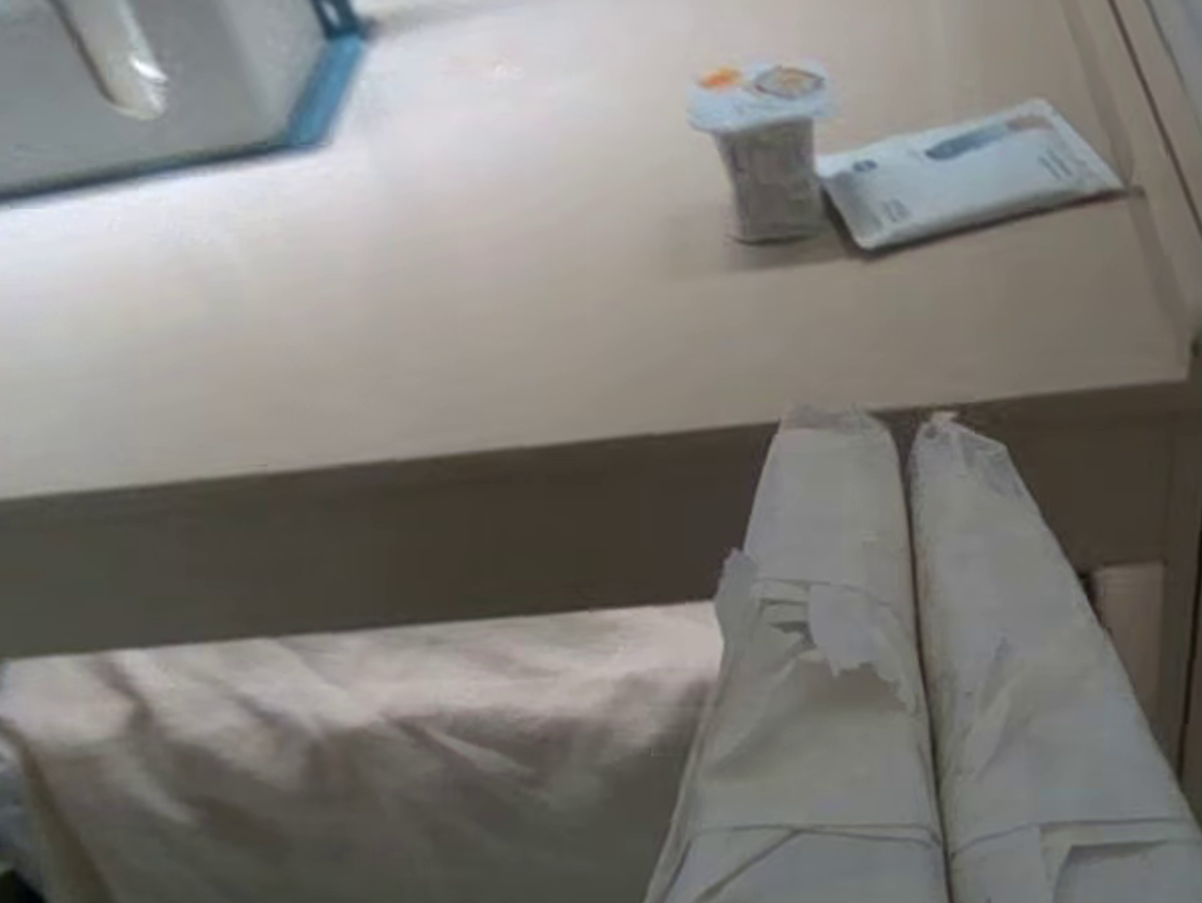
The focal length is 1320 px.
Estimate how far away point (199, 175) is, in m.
0.741
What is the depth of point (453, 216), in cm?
65.7
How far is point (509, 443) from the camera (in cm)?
51.0
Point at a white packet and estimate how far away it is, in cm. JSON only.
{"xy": [929, 182], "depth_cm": 60.0}
